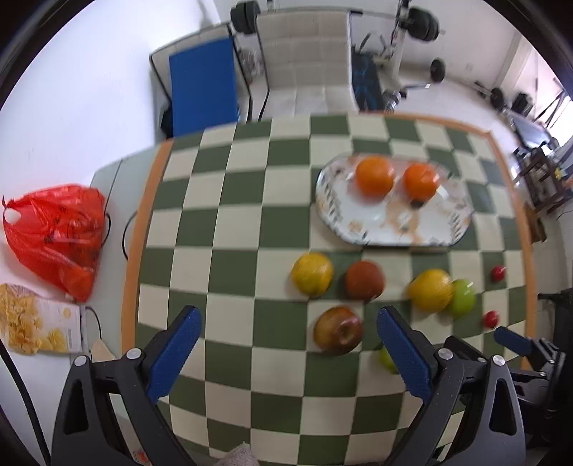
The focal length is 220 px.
Report the depth value at the spot at pixel x=383, y=263. Answer in cm. 31.2
Report the depth value at the spot at pixel x=176, y=271. Answer in cm. 35.1
Report the depth value at the spot at pixel x=188, y=139. Answer in cm. 44.2
Report the depth value at the spot at pixel x=341, y=214. Answer in cm. 33.1
Report the depth value at the spot at pixel x=295, y=146. Answer in cm. 39.2
Report the depth value at the spot at pixel x=147, y=117. Answer in cm. 71.9
The spot at pixel x=322, y=172 is how far from the camera? Answer in cm. 33.6
What is the Euclidean distance between the spot at pixel x=322, y=172 and the spot at pixel x=383, y=263? Answer in cm. 17.2
